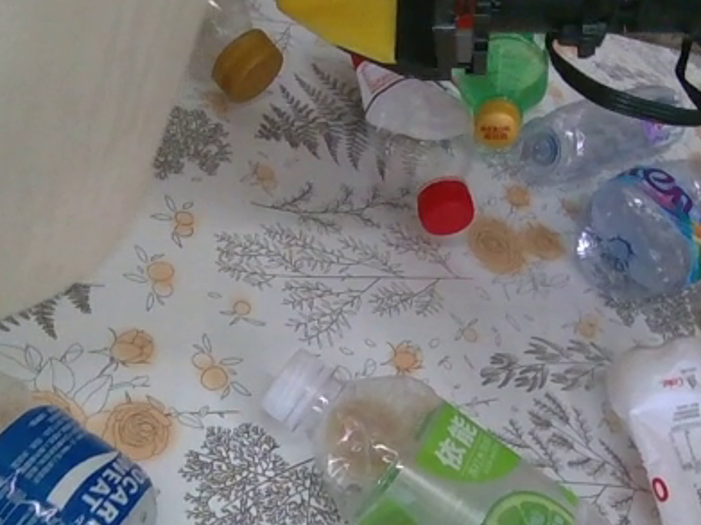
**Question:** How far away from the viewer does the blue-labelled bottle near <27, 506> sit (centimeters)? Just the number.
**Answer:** 20.4

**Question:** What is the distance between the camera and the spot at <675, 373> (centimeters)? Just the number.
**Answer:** 36.5

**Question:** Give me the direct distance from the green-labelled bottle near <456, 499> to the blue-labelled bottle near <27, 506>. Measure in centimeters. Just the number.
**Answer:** 15.4

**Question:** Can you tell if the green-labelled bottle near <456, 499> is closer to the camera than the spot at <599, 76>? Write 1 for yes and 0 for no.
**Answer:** 1

